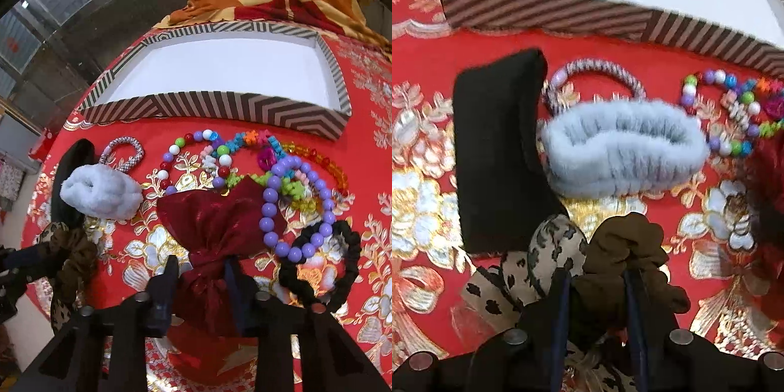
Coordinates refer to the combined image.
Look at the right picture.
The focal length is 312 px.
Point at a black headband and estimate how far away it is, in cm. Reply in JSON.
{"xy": [498, 148], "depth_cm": 13.8}
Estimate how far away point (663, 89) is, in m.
0.203
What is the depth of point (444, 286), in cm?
14.8
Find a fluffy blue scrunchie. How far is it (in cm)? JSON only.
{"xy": [625, 148], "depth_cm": 14.0}
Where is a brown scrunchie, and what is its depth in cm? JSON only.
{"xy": [625, 248], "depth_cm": 12.0}
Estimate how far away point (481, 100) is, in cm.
14.0
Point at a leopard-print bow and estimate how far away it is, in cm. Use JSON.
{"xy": [548, 258], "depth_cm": 11.6}
